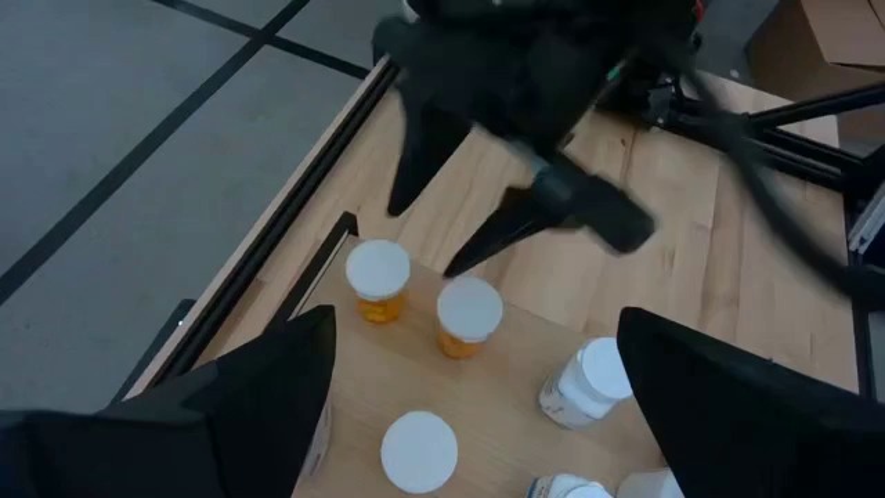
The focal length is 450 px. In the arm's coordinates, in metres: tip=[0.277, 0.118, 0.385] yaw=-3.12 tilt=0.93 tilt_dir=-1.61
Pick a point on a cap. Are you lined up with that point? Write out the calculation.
Cap: pixel (468, 303)
Going straight down, the gripper lands at: (440, 456)
Offset right in the image ~ 0.018 m
Offset up in the image ~ 0.099 m
Image right, in the arm's axes = (cos(yaw), sin(yaw)) = (cos(-3.12), sin(-3.12)) = (-1.000, -0.022)
Image up, in the arm's axes = (-sin(yaw), cos(yaw)) = (0.022, -1.000)
Move = offset right * image right + offset up * image up = 0.018 * (-1.000, -0.022) + 0.099 * (0.022, -1.000) = (-0.016, -0.099) m
Target = tip + move = (0.277, 0.118) + (-0.016, -0.099) = (0.261, 0.019) m
Length of the move = sqrt((-0.016)**2 + (-0.099)**2) = 0.100 m
Lined up (within 0.02 m)? 0.100 >= 0.02, so no
